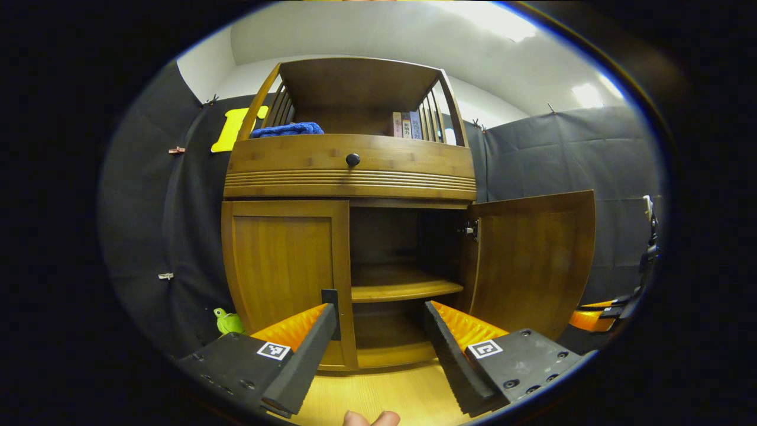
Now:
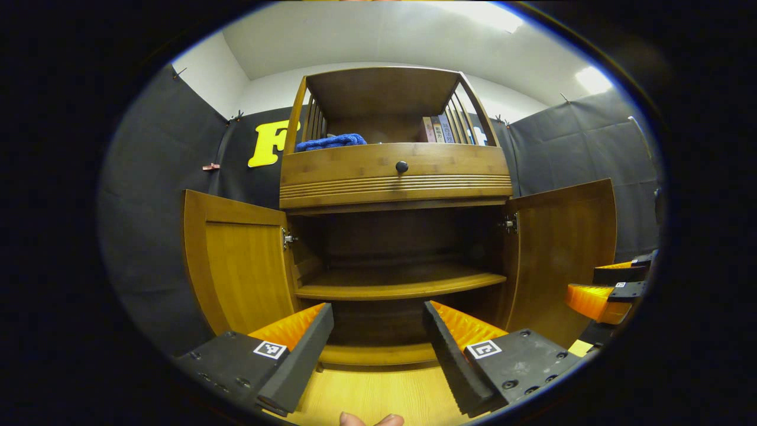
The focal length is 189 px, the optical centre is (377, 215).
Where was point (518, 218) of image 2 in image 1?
[480, 225]
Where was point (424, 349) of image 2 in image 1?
[378, 354]
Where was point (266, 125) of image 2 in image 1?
[236, 110]
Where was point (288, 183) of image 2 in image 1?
[234, 171]
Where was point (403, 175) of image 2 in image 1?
[353, 169]
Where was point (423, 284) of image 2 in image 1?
[371, 289]
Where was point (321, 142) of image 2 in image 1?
[276, 130]
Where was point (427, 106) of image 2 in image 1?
[400, 102]
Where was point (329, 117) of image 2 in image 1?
[298, 106]
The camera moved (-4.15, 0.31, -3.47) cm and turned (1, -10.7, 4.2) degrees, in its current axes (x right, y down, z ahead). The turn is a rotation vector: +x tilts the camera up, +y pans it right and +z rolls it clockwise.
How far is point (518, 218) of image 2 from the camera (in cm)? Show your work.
Match in image 1: (480, 225)
Lens distortion: too large to triangulate
Depth ~ 34.2 cm
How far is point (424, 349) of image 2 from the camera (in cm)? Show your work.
Match in image 1: (378, 354)
Lens distortion: too large to triangulate
Depth ~ 45.8 cm
